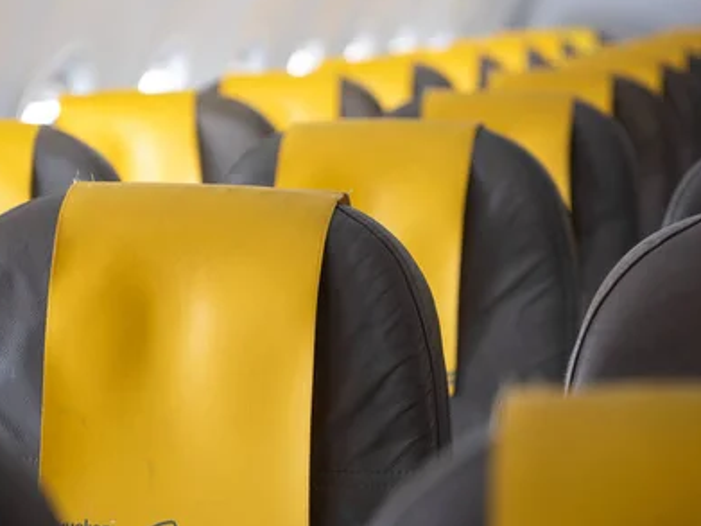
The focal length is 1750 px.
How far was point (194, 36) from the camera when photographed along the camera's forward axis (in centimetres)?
1054

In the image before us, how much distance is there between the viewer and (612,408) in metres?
1.18

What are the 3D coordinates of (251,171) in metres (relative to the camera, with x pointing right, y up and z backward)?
(-0.19, 0.17, -3.35)

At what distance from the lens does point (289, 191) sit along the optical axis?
94.0 inches

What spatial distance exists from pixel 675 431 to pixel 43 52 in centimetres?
694

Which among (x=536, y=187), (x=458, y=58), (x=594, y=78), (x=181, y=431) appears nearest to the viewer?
(x=181, y=431)

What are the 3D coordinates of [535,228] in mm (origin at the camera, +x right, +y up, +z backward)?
(336, 62, -3206)

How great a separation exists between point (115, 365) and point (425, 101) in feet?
8.19

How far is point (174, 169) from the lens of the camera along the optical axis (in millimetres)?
4550

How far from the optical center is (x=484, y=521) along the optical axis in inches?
49.6

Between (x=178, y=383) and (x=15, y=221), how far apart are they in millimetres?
322

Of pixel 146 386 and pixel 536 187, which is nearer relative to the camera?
pixel 146 386

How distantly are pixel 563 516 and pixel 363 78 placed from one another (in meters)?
6.75

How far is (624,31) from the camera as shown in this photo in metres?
21.6

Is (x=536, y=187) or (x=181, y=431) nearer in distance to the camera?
(x=181, y=431)

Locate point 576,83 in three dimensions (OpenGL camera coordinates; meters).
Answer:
(0.75, 0.59, -5.84)

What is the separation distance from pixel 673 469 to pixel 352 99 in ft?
15.8

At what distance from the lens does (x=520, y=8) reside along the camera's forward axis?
22.5 meters

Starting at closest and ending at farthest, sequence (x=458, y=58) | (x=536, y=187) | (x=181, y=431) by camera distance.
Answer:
(x=181, y=431) → (x=536, y=187) → (x=458, y=58)

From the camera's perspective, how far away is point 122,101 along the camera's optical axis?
4.73 meters

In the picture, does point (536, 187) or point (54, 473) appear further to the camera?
point (536, 187)

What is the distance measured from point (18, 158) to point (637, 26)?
730 inches

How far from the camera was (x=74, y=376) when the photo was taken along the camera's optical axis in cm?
226
